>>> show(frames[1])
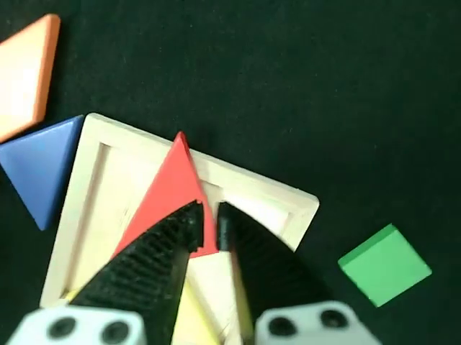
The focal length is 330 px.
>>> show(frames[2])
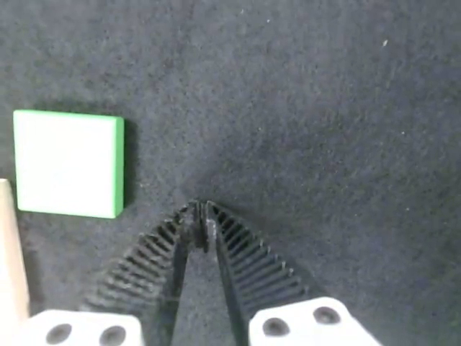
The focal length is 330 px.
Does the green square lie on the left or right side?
Left

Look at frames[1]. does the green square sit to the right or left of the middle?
Right

